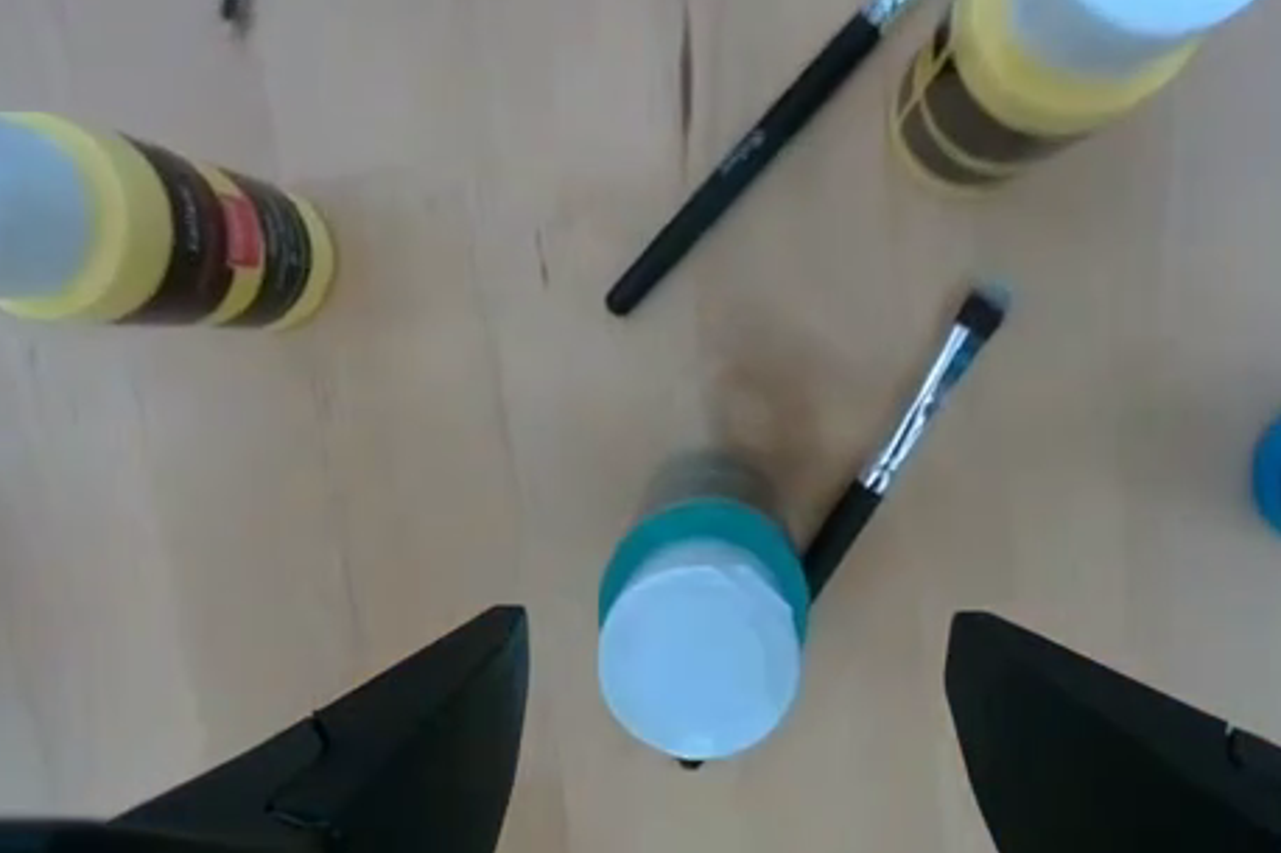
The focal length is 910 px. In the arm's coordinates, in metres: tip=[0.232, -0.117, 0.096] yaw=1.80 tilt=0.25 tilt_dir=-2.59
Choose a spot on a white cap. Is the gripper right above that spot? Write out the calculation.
White cap: pixel (700, 641)
Where the gripper would land: (735, 627)
Offset right in the picture ≈ -0.005 m
Offset up in the picture ≈ -0.002 m
Picture right, in the arm's axes = (cos(yaw), sin(yaw)) = (cos(1.80), sin(1.80)) = (-0.227, 0.974)
Picture up, in the arm's axes = (-sin(yaw), cos(yaw)) = (-0.974, -0.227)
Move = offset right · picture right + offset up · picture up = -0.005 · (-0.227, 0.974) + (-0.002) · (-0.974, -0.227) = (0.003, -0.004) m
Goal = tip + move = (0.232, -0.117) + (0.003, -0.004) = (0.235, -0.121) m
Distance to move = √(0.003² + (-0.004)²) = 0.005 m
Lined up (within 0.02 m)? 0.005 < 0.02, so yes
